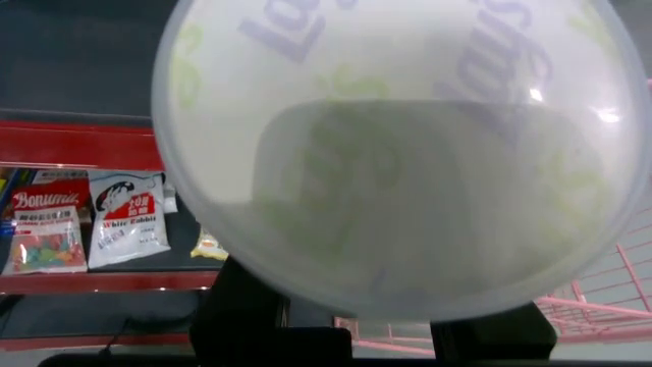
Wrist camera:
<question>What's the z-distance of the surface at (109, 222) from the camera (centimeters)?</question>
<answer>61.3</answer>
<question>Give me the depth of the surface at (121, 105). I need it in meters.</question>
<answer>0.278</answer>
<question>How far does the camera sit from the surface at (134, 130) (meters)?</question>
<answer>0.270</answer>
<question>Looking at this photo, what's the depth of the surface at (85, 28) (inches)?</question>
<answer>12.9</answer>
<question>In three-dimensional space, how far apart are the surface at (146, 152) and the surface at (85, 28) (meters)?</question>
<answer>0.164</answer>
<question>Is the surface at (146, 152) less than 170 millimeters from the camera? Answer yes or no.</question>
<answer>No.</answer>
